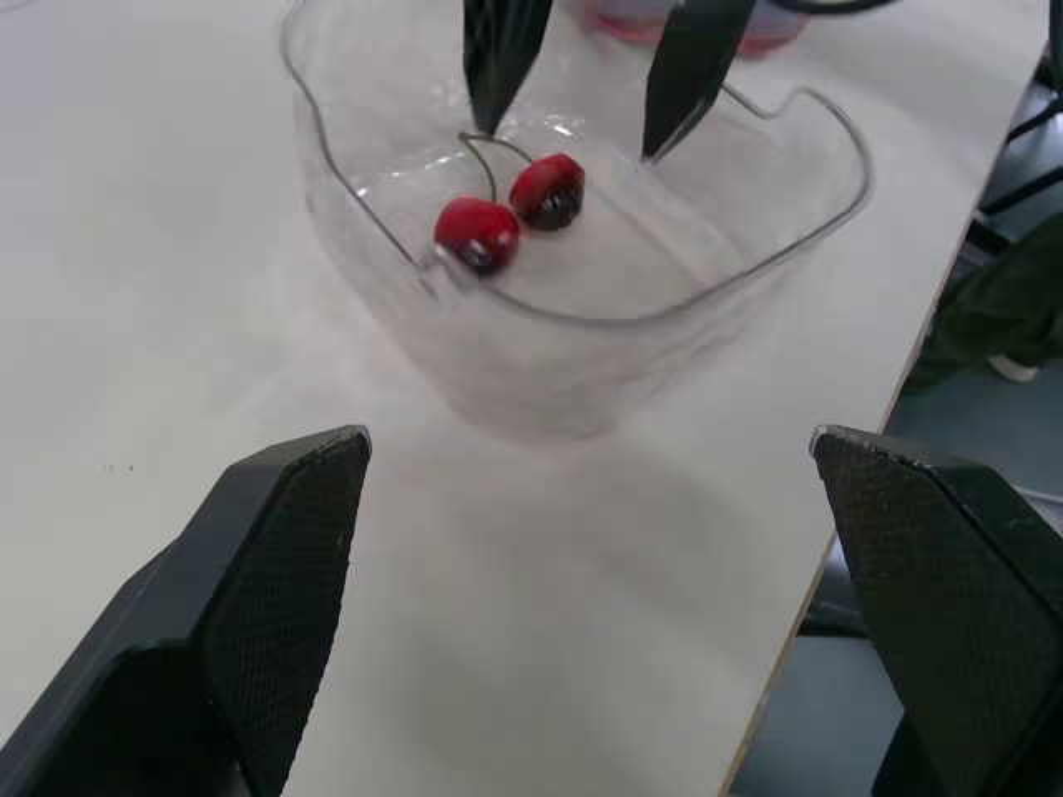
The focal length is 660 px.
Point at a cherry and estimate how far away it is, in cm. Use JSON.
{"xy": [477, 231], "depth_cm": 23.2}
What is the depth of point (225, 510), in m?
0.07
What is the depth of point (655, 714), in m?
0.17
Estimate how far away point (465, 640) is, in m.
0.17
